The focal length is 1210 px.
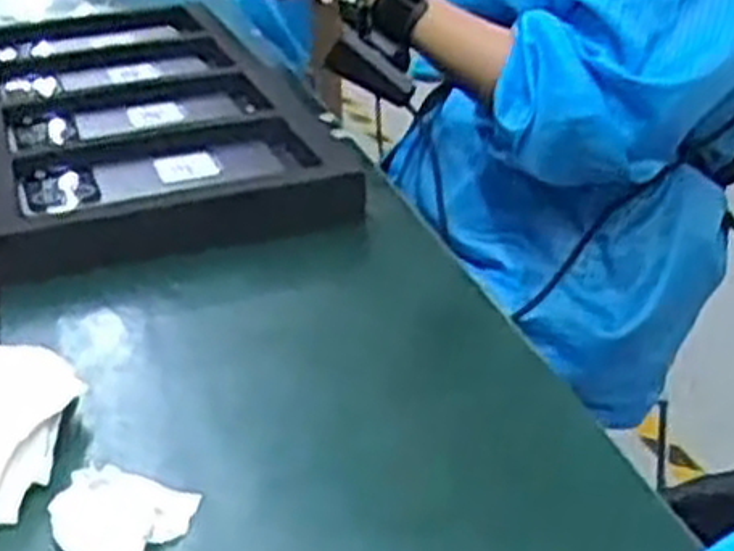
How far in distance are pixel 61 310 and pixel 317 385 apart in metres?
0.167

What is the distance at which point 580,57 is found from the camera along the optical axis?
2.657 feet

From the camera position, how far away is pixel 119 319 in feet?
2.018

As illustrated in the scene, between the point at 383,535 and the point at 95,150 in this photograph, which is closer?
the point at 383,535

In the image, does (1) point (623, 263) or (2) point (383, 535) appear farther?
(1) point (623, 263)

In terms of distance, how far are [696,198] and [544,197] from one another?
0.439ft

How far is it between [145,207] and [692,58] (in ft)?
1.208

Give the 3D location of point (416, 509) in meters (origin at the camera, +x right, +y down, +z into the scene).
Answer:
(0.019, 0.090, 0.469)

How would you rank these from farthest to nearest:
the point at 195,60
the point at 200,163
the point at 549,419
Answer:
1. the point at 195,60
2. the point at 200,163
3. the point at 549,419

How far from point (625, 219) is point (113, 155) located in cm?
39.8

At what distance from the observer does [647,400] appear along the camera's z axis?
1.022 m

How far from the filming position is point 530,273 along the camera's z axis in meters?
0.972

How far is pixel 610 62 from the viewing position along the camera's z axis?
798 millimetres

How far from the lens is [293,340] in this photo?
1.899 ft

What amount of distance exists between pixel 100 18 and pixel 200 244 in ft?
1.536

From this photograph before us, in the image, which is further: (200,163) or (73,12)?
(73,12)

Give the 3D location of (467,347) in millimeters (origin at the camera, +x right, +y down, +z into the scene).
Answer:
(46, 33, 561)

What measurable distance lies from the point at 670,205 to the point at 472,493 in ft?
1.722

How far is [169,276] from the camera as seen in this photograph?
648mm

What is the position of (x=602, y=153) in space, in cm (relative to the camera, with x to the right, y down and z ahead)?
(15.7, -8.1, 82.2)

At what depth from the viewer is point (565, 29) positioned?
807mm

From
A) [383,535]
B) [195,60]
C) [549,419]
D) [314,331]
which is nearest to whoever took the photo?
[383,535]

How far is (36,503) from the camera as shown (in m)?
0.469
